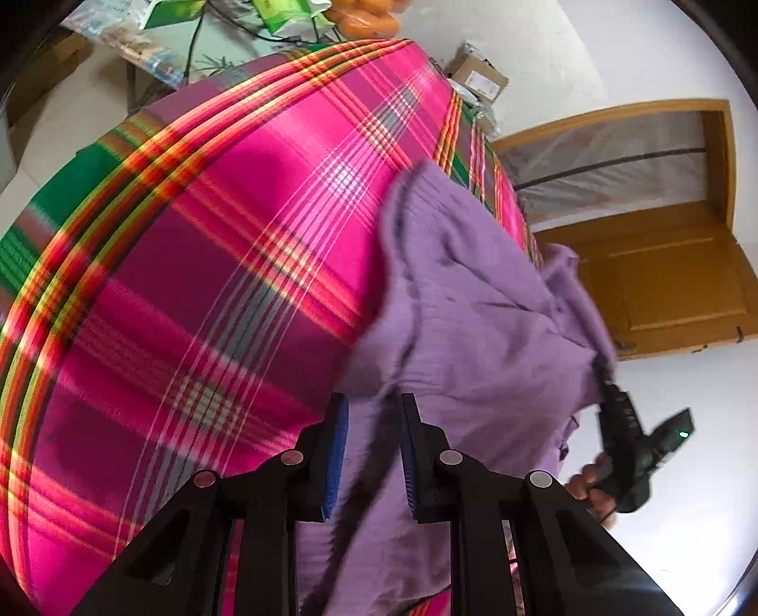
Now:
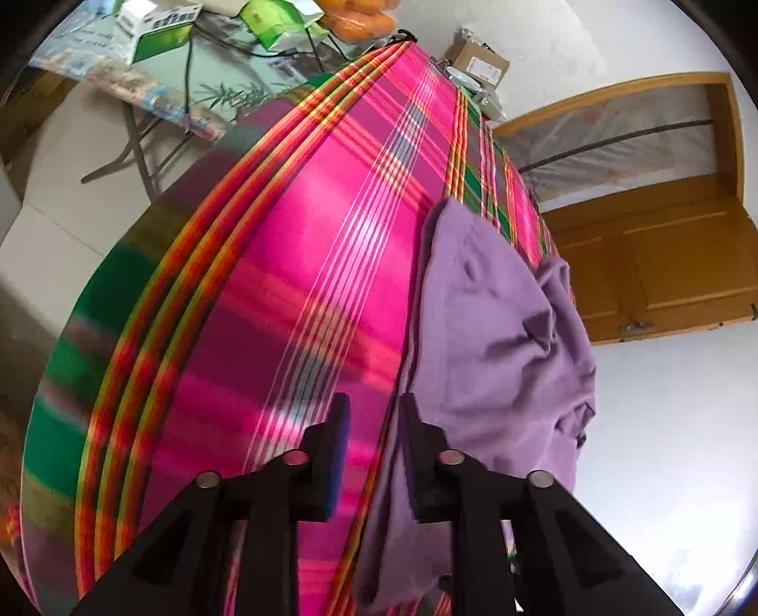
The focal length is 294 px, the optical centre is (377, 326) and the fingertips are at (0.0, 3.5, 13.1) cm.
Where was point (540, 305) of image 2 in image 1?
[535, 289]
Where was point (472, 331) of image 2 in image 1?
[451, 301]
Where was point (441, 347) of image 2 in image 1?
[415, 312]
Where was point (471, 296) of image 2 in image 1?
[450, 265]
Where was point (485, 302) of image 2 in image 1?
[464, 275]
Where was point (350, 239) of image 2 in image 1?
[325, 181]
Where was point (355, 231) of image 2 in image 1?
[331, 176]
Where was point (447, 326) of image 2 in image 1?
[423, 290]
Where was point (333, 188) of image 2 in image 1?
[314, 134]
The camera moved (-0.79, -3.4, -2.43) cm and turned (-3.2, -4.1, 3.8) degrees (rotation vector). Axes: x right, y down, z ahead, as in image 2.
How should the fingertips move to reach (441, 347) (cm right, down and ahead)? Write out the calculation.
Match in image 1: (415, 312)
Lens distortion: small
Without the rotation = (415, 312) rotated by (3.2, 4.1, -3.8) degrees = (435, 292)
Parallax in y = 292 - 347 = -55 px
Pixels from centre = 292 - 326 = -34 px
Depth = (focal length * move down - pixels from centre * move ahead) / parallax = (294 * (-3.4) - (-34) * (-2.43)) / (-55) = (-999.6 - 82.62) / (-55) = -1082.22 / (-55) = 19.7 cm
Right of the camera = (x - centre x) * depth / focal length = (441 - 377) * 19.7 / 294 = 4.3 cm
Down from the camera = (y - centre y) * depth / focal length = (347 - 326) * 19.7 / 294 = 1.4 cm
Offset = (right, down, depth) - fingertips = (4.3, 1.4, 19.7) - (0.0, 3.5, 13.1) = (4.3, -2.1, 6.6) cm
Between the fingers? no
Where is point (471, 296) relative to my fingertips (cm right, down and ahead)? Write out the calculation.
Match in image 1: (450, 265)
Lens distortion: small
Without the rotation = (450, 265) rotated by (3.2, 4.1, -3.8) degrees = (469, 241)
Parallax in y = 241 - 296 = -55 px
Pixels from centre = 241 - 326 = -85 px
Depth = (focal length * move down - pixels from centre * move ahead) / parallax = (294 * (-3.4) - (-85) * (-2.43)) / (-55) = (-999.6 - 206.55) / (-55) = -1206.15 / (-55) = 21.9 cm
Right of the camera ~ 7.3 cm
Down from the camera ~ -2.3 cm
Offset = (right, down, depth) - fingertips = (7.3, -2.3, 21.9) - (0.0, 3.5, 13.1) = (7.3, -5.8, 8.8) cm
Between the fingers? no
